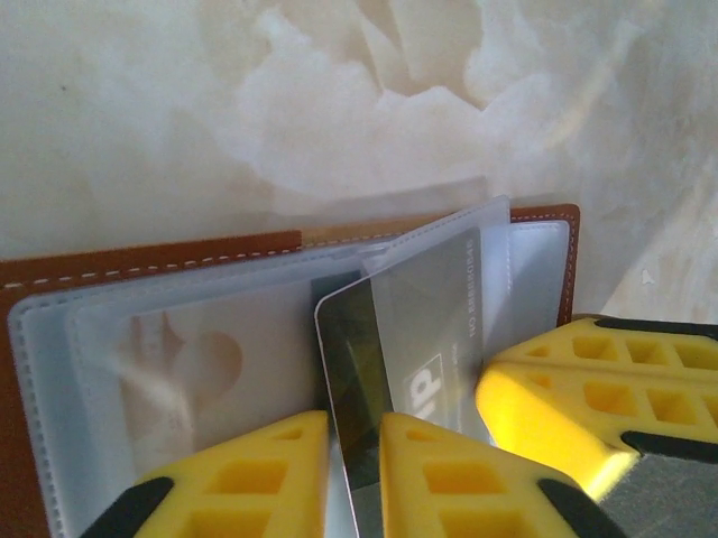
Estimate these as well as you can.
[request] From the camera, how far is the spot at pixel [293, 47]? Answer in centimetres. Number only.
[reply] 8.3
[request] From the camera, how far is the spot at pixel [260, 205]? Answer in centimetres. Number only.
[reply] 8.5
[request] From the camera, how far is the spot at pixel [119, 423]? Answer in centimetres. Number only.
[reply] 7.0
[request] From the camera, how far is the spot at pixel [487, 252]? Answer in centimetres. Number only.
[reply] 11.5
